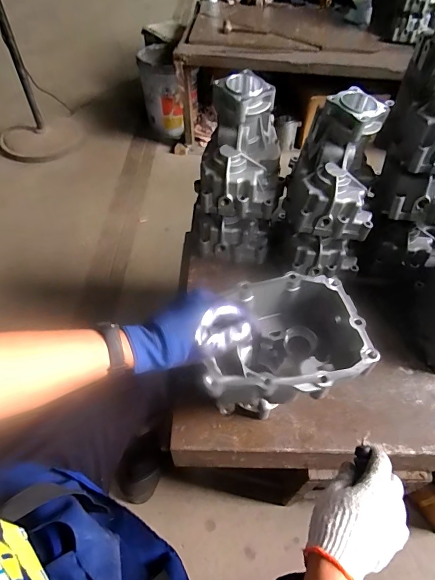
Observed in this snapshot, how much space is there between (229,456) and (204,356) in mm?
264

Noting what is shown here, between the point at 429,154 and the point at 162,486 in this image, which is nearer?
the point at 429,154

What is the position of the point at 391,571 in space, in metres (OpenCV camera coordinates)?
(0.402, 0.652, 0.762)

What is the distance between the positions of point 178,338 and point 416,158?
559 millimetres

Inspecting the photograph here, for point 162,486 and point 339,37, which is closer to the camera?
point 162,486

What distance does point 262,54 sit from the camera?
174.2 cm

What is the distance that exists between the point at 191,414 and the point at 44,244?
4.203 feet

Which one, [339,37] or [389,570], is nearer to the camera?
[389,570]

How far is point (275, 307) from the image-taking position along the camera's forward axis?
1.960ft

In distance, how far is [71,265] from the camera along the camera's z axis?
161.0cm

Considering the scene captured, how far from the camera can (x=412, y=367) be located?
0.682 meters

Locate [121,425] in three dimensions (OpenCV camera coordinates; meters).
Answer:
(-0.166, 0.239, 0.621)

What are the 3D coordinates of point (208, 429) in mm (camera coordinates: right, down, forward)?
(-16, 238, 594)

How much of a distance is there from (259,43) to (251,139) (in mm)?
1324

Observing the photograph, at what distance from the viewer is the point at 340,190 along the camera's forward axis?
2.345 feet

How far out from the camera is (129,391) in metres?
0.626

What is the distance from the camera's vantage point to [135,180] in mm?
1856

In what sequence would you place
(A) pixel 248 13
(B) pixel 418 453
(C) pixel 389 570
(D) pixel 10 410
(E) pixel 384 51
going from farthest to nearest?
(A) pixel 248 13, (E) pixel 384 51, (C) pixel 389 570, (B) pixel 418 453, (D) pixel 10 410

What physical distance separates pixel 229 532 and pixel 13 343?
0.748 meters

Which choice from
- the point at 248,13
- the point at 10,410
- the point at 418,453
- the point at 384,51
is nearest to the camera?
the point at 10,410

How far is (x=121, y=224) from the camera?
161.7cm

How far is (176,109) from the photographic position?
2.006 meters

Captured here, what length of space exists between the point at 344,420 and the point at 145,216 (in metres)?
1.255
